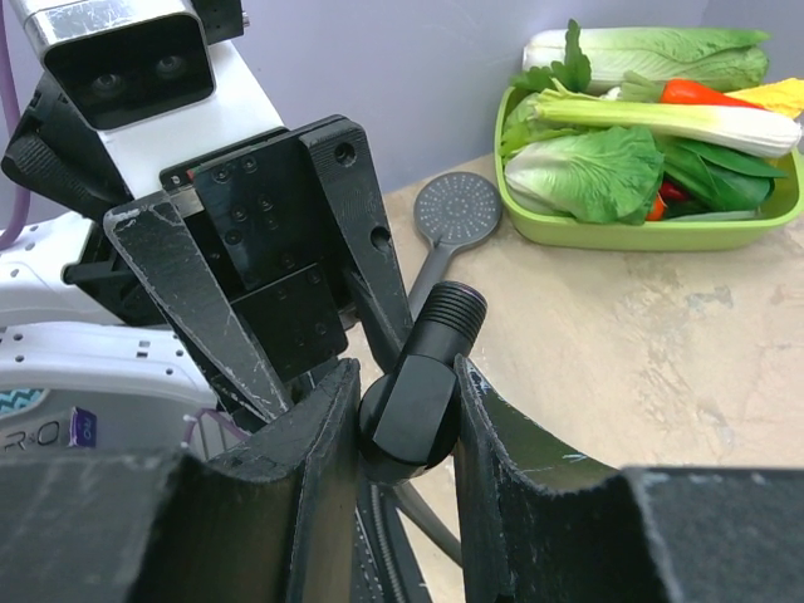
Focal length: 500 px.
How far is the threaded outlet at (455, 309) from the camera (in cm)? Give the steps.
Real size: about 1.9 cm
Endpoints: (428, 297), (482, 321)
Apparent size = sqrt((482 - 428)^2 + (321 - 297)^2) = 59 px
Depth = focal length * real size / apparent size = 500 * 1.9 / 59 = 16.1 cm
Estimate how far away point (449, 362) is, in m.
0.14
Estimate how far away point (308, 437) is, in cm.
8.6
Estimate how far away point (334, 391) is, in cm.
11.3
